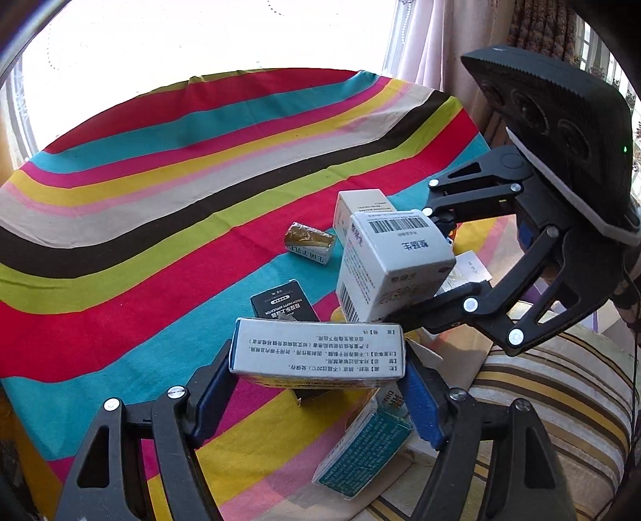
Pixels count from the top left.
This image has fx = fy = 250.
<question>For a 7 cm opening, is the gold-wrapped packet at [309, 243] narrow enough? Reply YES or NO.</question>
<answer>YES</answer>
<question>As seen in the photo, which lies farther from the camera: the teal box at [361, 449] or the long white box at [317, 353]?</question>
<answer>The teal box</answer>
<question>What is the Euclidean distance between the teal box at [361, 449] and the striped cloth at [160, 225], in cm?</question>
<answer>31.0 cm</answer>
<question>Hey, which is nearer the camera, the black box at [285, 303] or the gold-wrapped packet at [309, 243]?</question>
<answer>The black box</answer>
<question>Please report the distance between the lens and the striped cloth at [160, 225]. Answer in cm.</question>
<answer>26.0 cm</answer>
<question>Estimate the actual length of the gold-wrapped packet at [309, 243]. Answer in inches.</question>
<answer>1.9 in</answer>
